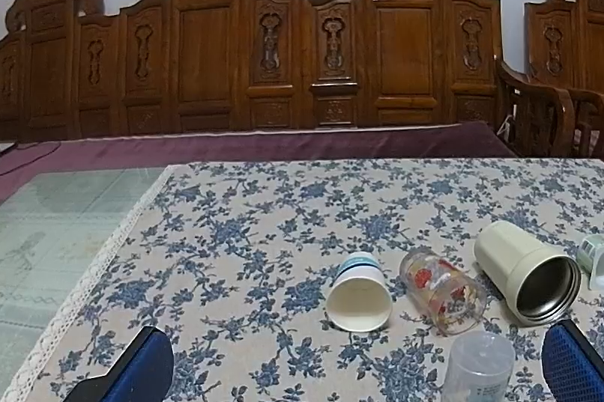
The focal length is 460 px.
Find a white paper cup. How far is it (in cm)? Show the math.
Location: (357, 299)
Opposite edges: (332, 282), (392, 304)
Size in pixels = √((392 - 332)² + (304 - 282)²) = 64 px
Real size ≈ 7.0 cm
Depth = focal length × real size / size in pixels = 460 × 7.0 / 64 = 50.3 cm
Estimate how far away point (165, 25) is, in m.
1.505
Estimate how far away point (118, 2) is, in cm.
150.3
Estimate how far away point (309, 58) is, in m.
1.548
